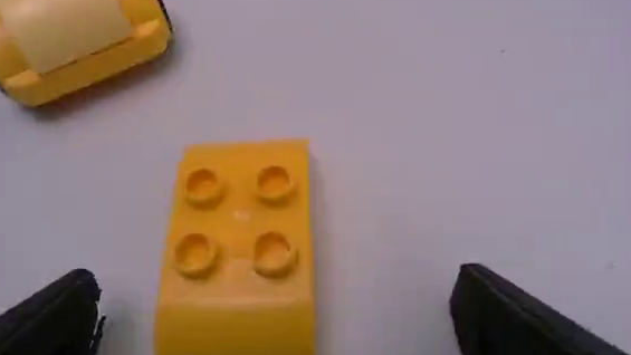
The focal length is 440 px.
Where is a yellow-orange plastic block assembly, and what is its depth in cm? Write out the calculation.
Position in the image: (235, 322)
Edges: (162, 271), (313, 266)
Size in pixels = sqrt((313 - 162)**2 + (271 - 266)**2) = 151 px
Physical size ~ 3.1 cm
Distance = focal length * physical size / size in pixels = 440 * 3.1 / 151 = 9.0 cm
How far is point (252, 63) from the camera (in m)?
0.16
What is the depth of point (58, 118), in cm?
15.3
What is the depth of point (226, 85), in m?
0.15
